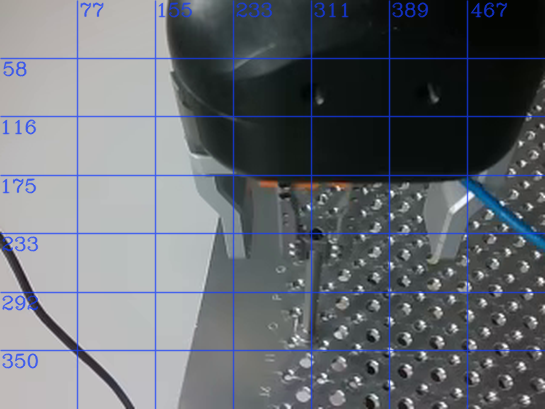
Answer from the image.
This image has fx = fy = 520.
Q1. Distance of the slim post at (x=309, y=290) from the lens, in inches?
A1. Around 10.6 inches.

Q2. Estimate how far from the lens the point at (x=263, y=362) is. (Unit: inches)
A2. I'd say 12.4 inches.

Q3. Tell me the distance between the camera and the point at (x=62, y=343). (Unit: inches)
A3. Somewhere near 13.3 inches.

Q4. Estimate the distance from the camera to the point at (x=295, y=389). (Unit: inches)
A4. Depth: 12.1 inches.

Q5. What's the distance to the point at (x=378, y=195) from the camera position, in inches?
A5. About 15.0 inches.

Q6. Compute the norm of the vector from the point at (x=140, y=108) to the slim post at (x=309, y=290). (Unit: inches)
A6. Somewhere around 10.0 inches.

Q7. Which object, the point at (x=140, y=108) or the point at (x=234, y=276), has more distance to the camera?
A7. The farther one is the point at (x=140, y=108).

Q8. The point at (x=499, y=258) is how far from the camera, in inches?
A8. It's roughly 13.7 inches from the lens.

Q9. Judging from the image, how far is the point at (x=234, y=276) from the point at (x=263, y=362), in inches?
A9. Roughly 2.4 inches.

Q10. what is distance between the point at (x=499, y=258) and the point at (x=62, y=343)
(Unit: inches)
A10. They're about 11.6 inches apart.

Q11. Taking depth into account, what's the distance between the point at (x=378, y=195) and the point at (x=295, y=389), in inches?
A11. Close to 6.0 inches.

